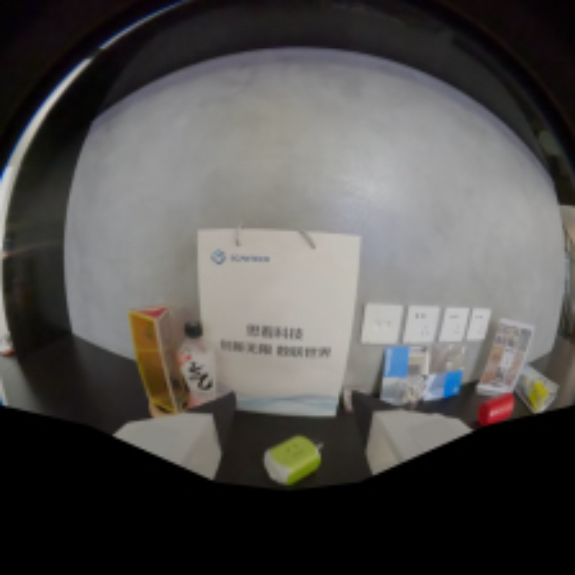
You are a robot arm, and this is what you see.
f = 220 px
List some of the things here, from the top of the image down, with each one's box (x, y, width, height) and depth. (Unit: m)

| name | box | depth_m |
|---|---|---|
| white paper bag | [198, 228, 161, 188] | 0.351 |
| white wall socket | [362, 303, 41, 41] | 0.438 |
| white wall socket | [403, 305, 36, 39] | 0.431 |
| white wall socket | [439, 308, 31, 33] | 0.420 |
| yellow box | [128, 308, 59, 105] | 0.306 |
| clear plastic bottle | [177, 321, 41, 87] | 0.314 |
| blue and white packet | [380, 347, 49, 59] | 0.438 |
| blue and white packet | [424, 370, 38, 30] | 0.419 |
| green and white charger | [264, 436, 57, 49] | 0.249 |

